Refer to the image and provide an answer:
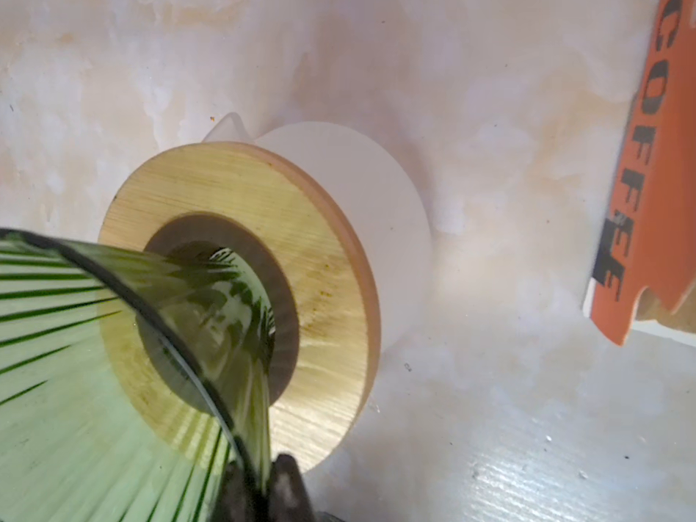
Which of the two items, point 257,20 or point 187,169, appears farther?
point 257,20

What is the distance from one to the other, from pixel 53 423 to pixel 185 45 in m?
0.18

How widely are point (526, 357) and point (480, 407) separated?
0.03 m

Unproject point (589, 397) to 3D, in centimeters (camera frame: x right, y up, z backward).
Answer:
(9.0, -4.7, -21.7)

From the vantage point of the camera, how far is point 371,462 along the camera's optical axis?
10.09 inches

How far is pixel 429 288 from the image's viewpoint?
0.23 metres

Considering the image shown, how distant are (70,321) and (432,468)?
0.18 meters

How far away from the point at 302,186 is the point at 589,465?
0.545 feet

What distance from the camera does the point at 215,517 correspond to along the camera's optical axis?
0.08 m

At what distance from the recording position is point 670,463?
0.700 feet

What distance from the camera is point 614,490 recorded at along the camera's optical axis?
0.22 metres

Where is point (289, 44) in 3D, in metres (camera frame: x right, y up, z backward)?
(-0.028, 0.095, -0.221)

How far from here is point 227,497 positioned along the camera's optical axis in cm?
8.3

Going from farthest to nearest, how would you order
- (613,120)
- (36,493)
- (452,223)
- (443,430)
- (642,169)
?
(443,430) → (452,223) → (613,120) → (642,169) → (36,493)

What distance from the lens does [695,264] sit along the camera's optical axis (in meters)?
0.12

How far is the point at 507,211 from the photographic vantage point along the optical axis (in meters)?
0.21

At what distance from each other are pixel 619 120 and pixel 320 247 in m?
0.12

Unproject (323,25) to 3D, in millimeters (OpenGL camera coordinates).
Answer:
(-12, 99, -214)

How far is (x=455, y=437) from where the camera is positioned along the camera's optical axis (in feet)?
0.78

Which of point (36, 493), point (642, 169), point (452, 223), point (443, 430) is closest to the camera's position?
point (36, 493)

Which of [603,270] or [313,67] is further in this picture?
[313,67]

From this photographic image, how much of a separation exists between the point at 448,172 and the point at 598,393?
0.10 meters

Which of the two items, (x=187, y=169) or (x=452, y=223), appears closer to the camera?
(x=187, y=169)
